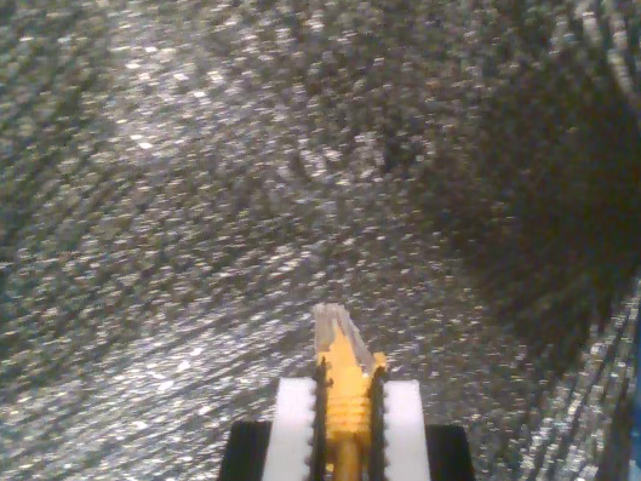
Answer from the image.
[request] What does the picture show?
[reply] A gripper with white and black jaws holds an orange item with a clear or greyish tip over a dark, shiny, textured surface.
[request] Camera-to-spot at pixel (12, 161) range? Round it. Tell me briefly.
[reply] Somewhere near 27 centimeters.
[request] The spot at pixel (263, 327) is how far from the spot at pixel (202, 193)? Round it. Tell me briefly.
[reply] Just about 6 centimeters.
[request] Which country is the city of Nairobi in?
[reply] Nairobi is in Kenya.
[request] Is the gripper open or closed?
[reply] Nearly closed, around something orange
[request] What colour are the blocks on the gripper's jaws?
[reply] White
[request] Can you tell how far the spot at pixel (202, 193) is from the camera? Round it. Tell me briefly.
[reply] 29 centimeters, roughly.
